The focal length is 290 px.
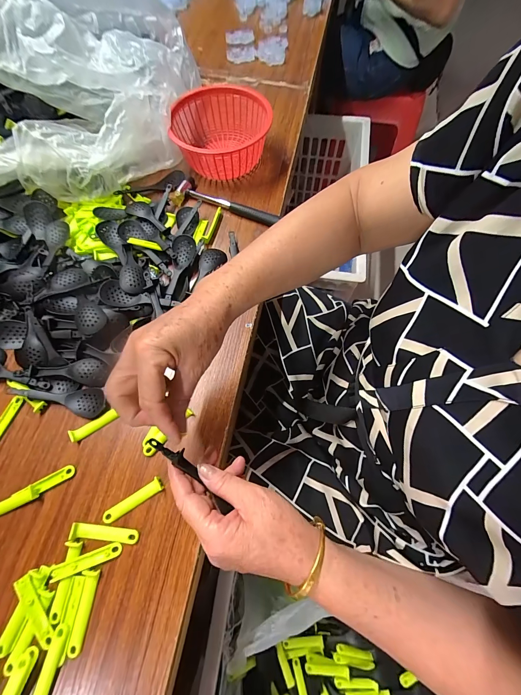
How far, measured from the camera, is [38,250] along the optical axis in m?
0.474

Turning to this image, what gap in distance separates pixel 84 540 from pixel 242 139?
0.710 meters

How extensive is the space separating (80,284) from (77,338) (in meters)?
0.082

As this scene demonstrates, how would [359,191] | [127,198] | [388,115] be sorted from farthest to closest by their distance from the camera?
[388,115] > [127,198] > [359,191]

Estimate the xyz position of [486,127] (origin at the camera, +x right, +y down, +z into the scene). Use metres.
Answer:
(0.155, -0.151, 0.202)

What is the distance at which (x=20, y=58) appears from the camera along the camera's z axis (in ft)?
1.335

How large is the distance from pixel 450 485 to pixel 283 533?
132 millimetres

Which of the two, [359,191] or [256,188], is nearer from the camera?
[359,191]

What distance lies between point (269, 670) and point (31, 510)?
0.543m

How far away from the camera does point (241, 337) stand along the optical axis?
441 millimetres

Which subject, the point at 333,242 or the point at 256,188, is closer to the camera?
the point at 333,242

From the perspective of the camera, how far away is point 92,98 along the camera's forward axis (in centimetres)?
50.3

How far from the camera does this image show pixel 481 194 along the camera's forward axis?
20.2 centimetres

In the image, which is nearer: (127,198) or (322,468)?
(322,468)

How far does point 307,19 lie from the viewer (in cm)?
75.6

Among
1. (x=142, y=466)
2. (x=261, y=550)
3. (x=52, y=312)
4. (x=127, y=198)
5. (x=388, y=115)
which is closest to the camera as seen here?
(x=261, y=550)

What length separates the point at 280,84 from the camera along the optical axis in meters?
0.663

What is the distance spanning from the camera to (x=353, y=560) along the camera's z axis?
9.95 inches

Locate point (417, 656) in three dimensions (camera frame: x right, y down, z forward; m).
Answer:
(0.120, 0.236, 0.225)

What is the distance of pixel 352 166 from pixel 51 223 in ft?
3.214

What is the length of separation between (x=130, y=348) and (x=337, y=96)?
42.54 inches

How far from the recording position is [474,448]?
7.73 inches

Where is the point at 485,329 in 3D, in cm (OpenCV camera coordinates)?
(15.1, -1.2, 19.7)
